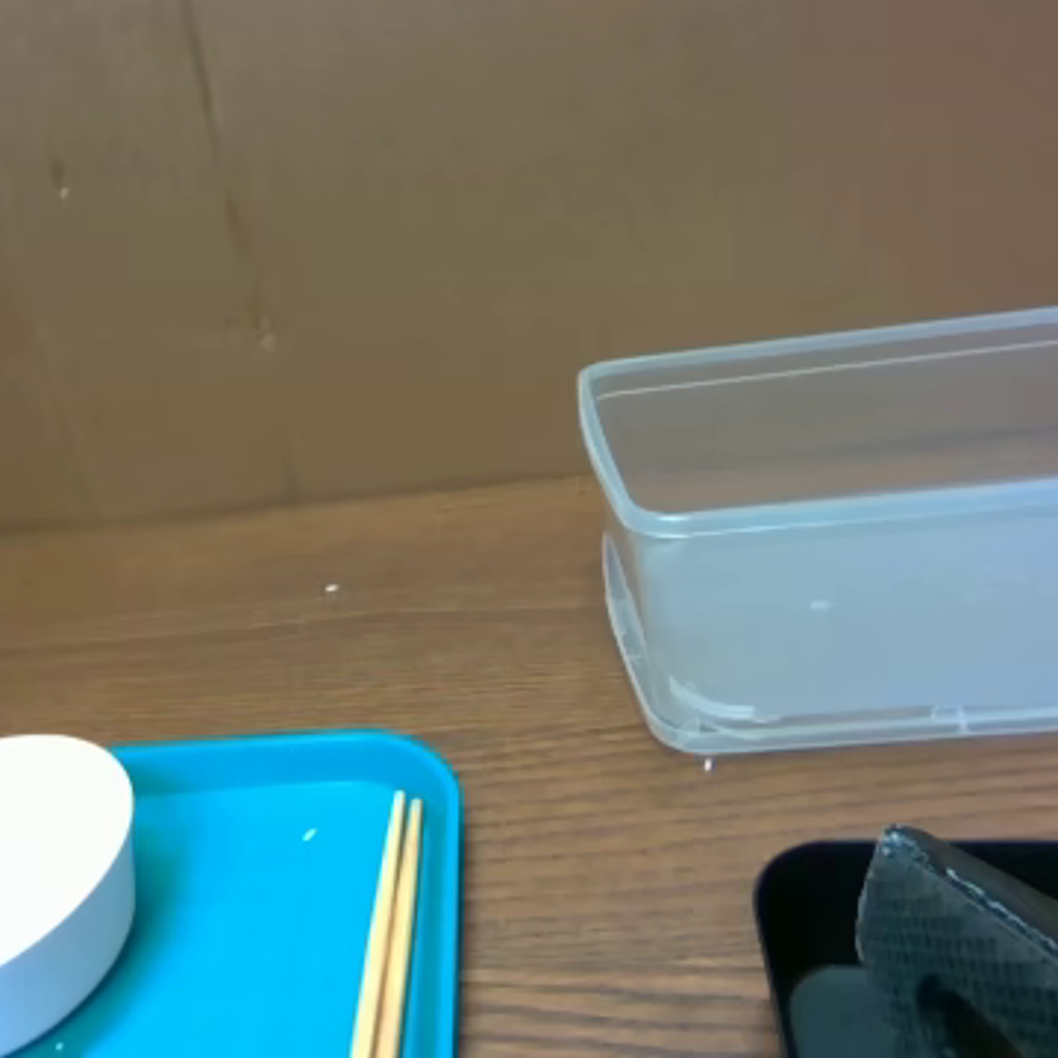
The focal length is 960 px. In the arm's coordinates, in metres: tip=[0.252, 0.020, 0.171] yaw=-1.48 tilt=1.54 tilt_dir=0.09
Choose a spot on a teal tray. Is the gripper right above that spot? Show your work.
Teal tray: at (265, 809)
Spot straight below the gripper: below the image
Error right in the image ≈ -0.084 m
Error up in the image ≈ 0.217 m
Image right, in the arm's axes = (cos(yaw), sin(yaw)) = (cos(-1.48), sin(-1.48)) = (0.091, -0.996)
Image up, in the arm's axes = (-sin(yaw), cos(yaw)) = (0.996, 0.091)
Move = error right × image right + error up × image up = -0.084 × (0.091, -0.996) + 0.217 × (0.996, 0.091) = (0.208, 0.103) m
Target = tip + move = (0.252, 0.020) + (0.208, 0.103) = (0.460, 0.123) m
Distance to move = √(0.208² + 0.103²) = 0.232 m
Lined up (within 0.02 m)? 0.232 ≥ 0.02, so no
